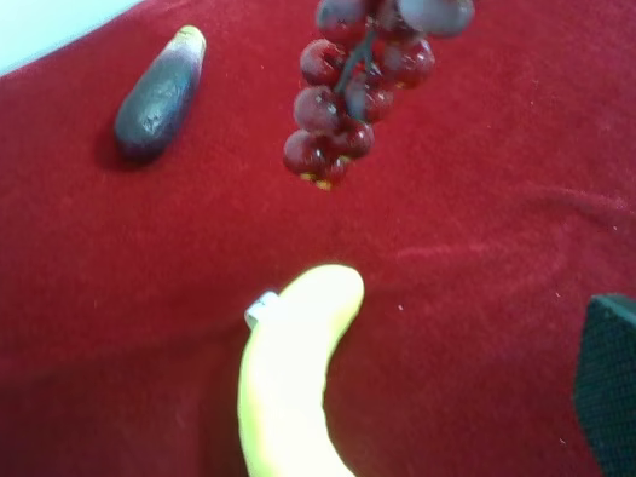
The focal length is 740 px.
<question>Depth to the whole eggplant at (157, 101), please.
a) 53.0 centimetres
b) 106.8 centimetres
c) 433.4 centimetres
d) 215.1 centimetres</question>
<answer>a</answer>
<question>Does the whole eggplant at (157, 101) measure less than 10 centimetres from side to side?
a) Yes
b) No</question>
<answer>a</answer>
